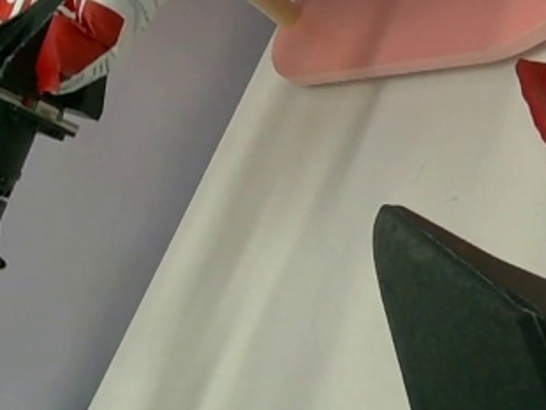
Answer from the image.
How far is the surface at column 372, row 39 away from the surface at column 261, row 106? Give it in inches. Roughly is fine. Just the number.

8

Can you tell how far the surface at column 522, row 300 is from the camera? Give it in inches. Roughly is fine. Just the number.

4

The surface at column 62, row 377 vs the surface at column 372, row 39: is the first one nearer the camera? Answer yes or no.

No.

For this image, determine the depth of the surface at column 261, row 106. Give it in inches. Roughly is fine. Just the number.

32

I want to know how far the surface at column 111, row 205 is from the camera. Give it in inches. Roughly is fine. Just the number.

32

